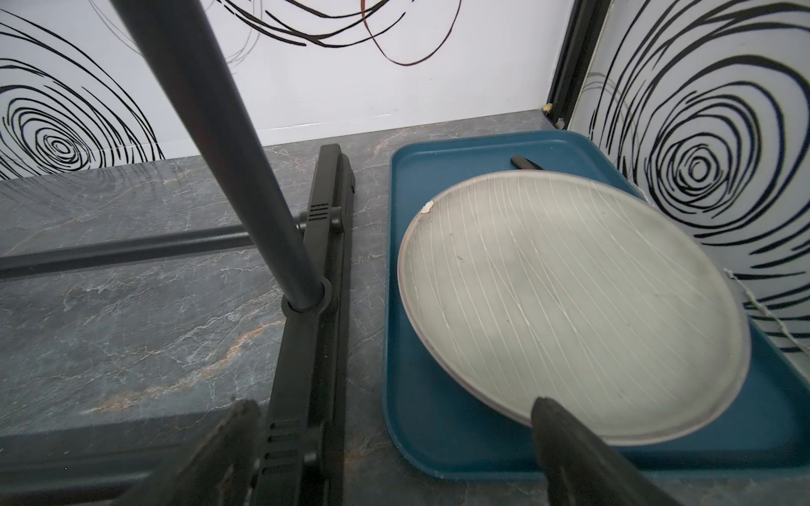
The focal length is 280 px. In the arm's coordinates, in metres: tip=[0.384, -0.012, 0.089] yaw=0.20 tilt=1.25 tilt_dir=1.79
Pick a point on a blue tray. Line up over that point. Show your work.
Blue tray: at (451, 436)
Where the gripper would land: (407, 462)
Offset right in the image ≈ 0.024 m
Offset up in the image ≈ 0.012 m
Image right, in the arm's axes = (cos(yaw), sin(yaw)) = (cos(0.20), sin(0.20)) = (0.980, 0.199)
Image up, in the arm's axes = (-sin(yaw), cos(yaw)) = (-0.199, 0.980)
Move = offset right * image right + offset up * image up = 0.024 * (0.980, 0.199) + 0.012 * (-0.199, 0.980) = (0.021, 0.017) m
Goal = tip + move = (0.384, -0.012) + (0.021, 0.017) = (0.405, 0.005) m
Length of the move = sqrt(0.021^2 + 0.017^2) = 0.027 m
Lined up already (within 0.02 m)? 0.027 >= 0.02, so no
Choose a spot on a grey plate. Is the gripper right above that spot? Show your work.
Grey plate: at (566, 299)
Where the gripper would land: (407, 462)
Offset right in the image ≈ 0.112 m
Offset up in the image ≈ 0.086 m
Image right, in the arm's axes = (cos(yaw), sin(yaw)) = (cos(0.20), sin(0.20)) = (0.980, 0.199)
Image up, in the arm's axes = (-sin(yaw), cos(yaw)) = (-0.199, 0.980)
Move = offset right * image right + offset up * image up = 0.112 * (0.980, 0.199) + 0.086 * (-0.199, 0.980) = (0.093, 0.107) m
Goal = tip + move = (0.384, -0.012) + (0.093, 0.107) = (0.477, 0.095) m
Length of the move = sqrt(0.093^2 + 0.107^2) = 0.142 m
Lined up (within 0.02 m)? 0.142 >= 0.02, so no
